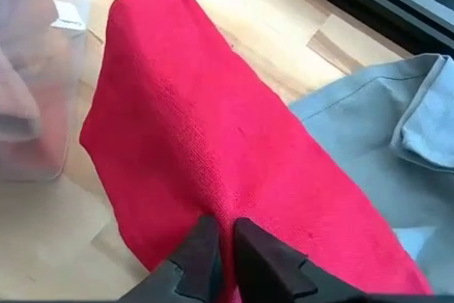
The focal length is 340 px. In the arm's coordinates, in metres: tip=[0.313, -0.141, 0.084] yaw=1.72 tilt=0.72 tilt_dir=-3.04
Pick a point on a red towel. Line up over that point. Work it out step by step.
Red towel: pixel (200, 152)
Going straight down, the gripper lands at: (205, 261)
Gap right in the picture ≈ -0.008 m
Gap up in the picture ≈ 0.027 m
Picture right, in the arm's axes = (cos(yaw), sin(yaw)) = (cos(1.72), sin(1.72)) = (-0.149, 0.989)
Picture up, in the arm's axes = (-sin(yaw), cos(yaw)) = (-0.989, -0.149)
Move = gap right × picture right + gap up × picture up = -0.008 × (-0.149, 0.989) + 0.027 × (-0.989, -0.149) = (-0.026, -0.012) m
Goal = tip + move = (0.313, -0.141) + (-0.026, -0.012) = (0.287, -0.153) m
Length of the move = √((-0.026)² + (-0.012)²) = 0.029 m
Lined up before moving (within 0.02 m)? 0.029 ≥ 0.02, so no
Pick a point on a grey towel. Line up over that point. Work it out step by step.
Grey towel: pixel (407, 140)
Going straight down, the gripper lands at: (205, 261)
Gap right in the picture ≈ 0.126 m
Gap up in the picture ≈ 0.072 m
Picture right, in the arm's axes = (cos(yaw), sin(yaw)) = (cos(1.72), sin(1.72)) = (-0.149, 0.989)
Picture up, in the arm's axes = (-sin(yaw), cos(yaw)) = (-0.989, -0.149)
Move = gap right × picture right + gap up × picture up = 0.126 × (-0.149, 0.989) + 0.072 × (-0.989, -0.149) = (-0.090, 0.114) m
Goal = tip + move = (0.313, -0.141) + (-0.090, 0.114) = (0.223, -0.027) m
Length of the move = √((-0.090)² + 0.114²) = 0.145 m
Lined up before moving (within 0.02 m)? 0.145 ≥ 0.02, so no
